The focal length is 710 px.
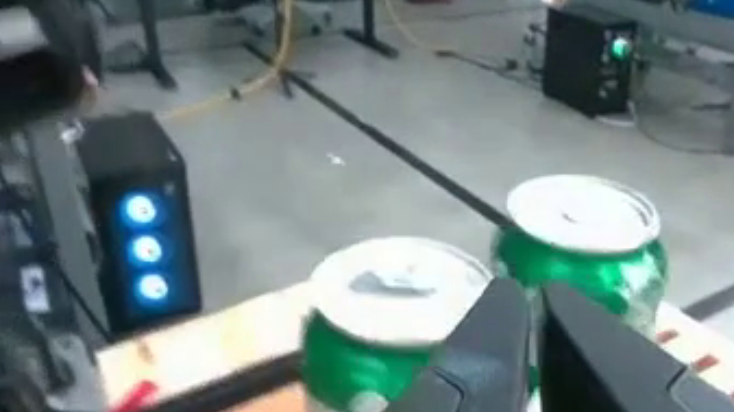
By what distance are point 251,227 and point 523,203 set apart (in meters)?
2.384

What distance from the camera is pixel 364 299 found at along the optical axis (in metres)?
0.210

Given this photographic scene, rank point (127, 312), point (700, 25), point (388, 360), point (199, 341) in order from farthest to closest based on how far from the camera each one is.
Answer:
point (700, 25) > point (127, 312) > point (199, 341) > point (388, 360)

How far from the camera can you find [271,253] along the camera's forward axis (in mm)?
2434

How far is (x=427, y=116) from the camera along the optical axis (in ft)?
11.491

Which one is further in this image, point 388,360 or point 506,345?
point 388,360

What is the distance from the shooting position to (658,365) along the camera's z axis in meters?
0.072

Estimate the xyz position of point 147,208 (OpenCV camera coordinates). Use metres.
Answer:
(-0.550, 0.004, 1.915)

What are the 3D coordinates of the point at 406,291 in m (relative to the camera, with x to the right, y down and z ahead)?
(0.012, 0.025, 0.210)

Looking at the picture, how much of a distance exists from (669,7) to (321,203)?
193.2 centimetres

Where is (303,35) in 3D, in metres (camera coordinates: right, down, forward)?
(-0.403, -1.140, 4.844)

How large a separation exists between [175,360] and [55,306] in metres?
1.126

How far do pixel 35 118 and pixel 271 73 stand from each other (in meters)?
3.943

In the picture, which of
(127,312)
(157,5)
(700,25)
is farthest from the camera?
(157,5)

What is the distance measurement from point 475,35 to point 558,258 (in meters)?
4.686

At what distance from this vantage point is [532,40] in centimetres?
421.1

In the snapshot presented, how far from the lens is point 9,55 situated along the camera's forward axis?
9.51 inches

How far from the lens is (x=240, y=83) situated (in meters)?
4.028

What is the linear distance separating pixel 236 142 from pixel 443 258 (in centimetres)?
316.3

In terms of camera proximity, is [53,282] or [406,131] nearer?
[53,282]

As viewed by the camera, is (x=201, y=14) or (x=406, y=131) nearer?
(x=406, y=131)

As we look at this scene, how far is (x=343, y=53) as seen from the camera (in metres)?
4.543

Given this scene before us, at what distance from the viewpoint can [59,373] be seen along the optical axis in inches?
23.39
